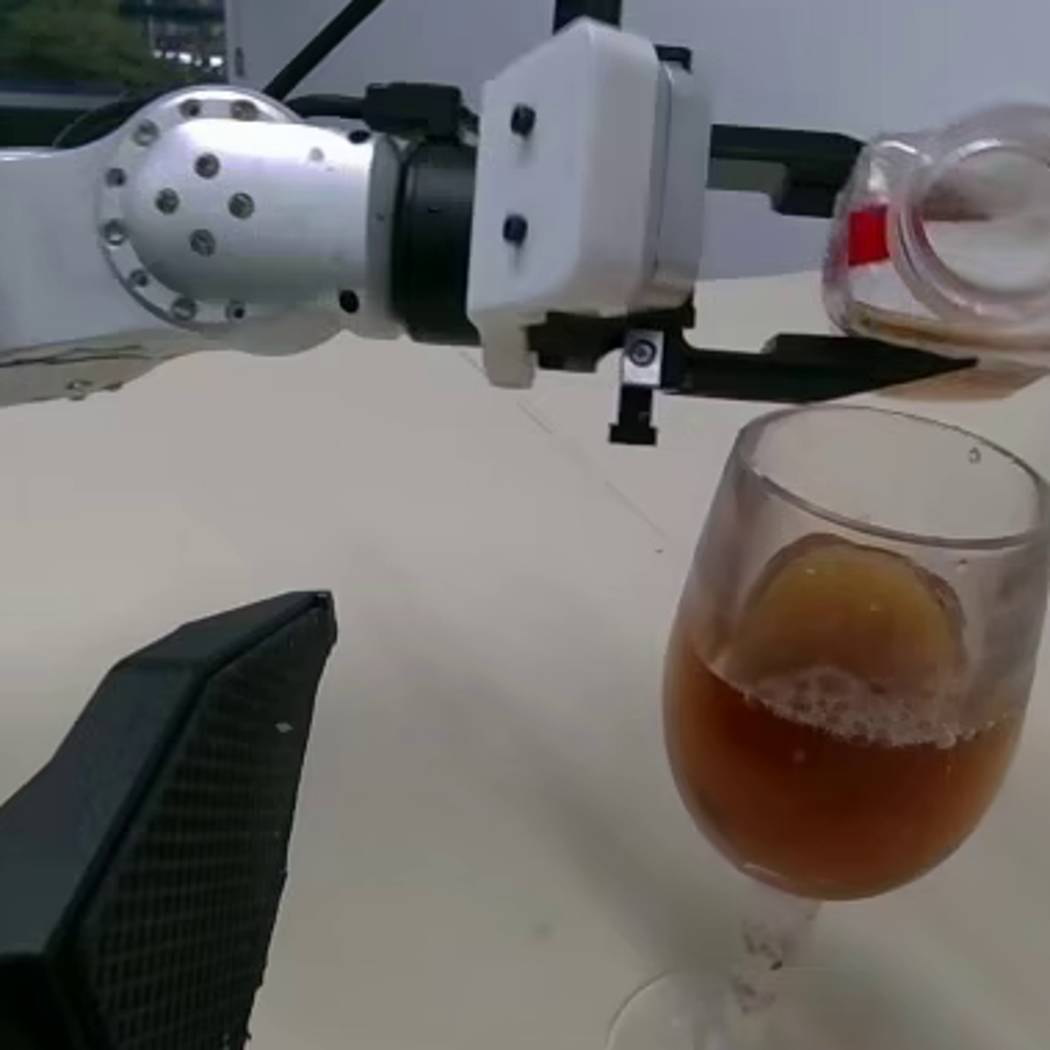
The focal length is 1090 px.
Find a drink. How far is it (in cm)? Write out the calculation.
Location: (835, 758)
Edges: (682, 784), (964, 665)
Apparent size = sqrt((964 - 682)**2 + (784 - 665)**2) = 306 px
True size ~ 6.4 cm
Distance from the camera = focal length * true size / apparent size = 1090 * 6.4 / 306 = 22.8 cm
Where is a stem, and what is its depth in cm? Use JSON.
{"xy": [780, 921], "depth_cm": 27.3}
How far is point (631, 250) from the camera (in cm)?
20.2
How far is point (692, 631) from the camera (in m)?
0.224
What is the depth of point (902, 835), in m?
0.218
